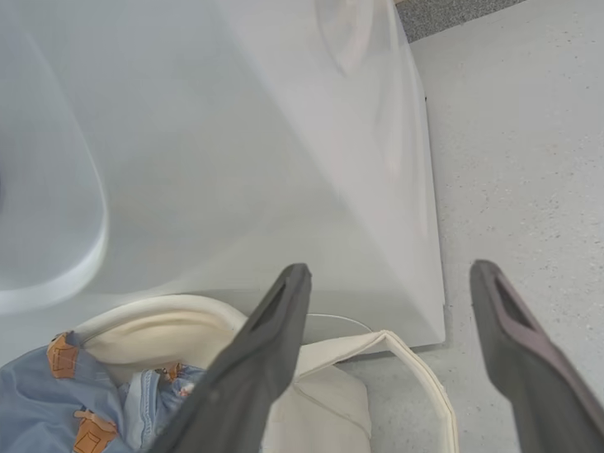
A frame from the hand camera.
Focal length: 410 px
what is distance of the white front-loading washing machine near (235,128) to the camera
20.3cm
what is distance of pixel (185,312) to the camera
34.4cm
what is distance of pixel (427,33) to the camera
76.0cm
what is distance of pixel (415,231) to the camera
36.5cm
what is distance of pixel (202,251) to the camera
29.3cm
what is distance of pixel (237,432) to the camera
7.1cm
